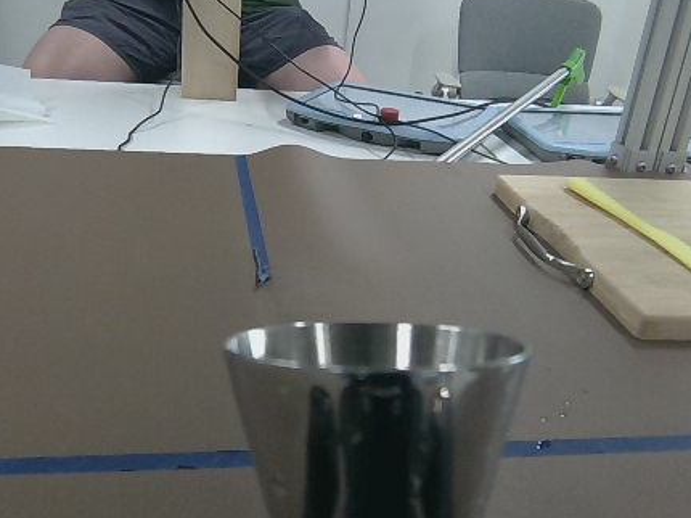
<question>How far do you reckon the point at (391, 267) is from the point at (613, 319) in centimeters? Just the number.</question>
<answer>14.0</answer>
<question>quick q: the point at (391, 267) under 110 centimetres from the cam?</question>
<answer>yep</answer>
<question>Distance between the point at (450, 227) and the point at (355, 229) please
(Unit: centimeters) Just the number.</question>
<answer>7.6</answer>
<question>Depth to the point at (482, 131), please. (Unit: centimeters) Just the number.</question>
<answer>105.8</answer>
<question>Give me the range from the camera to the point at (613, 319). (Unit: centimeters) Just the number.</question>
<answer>46.9</answer>
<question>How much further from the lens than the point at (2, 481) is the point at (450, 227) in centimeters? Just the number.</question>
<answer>28.0</answer>
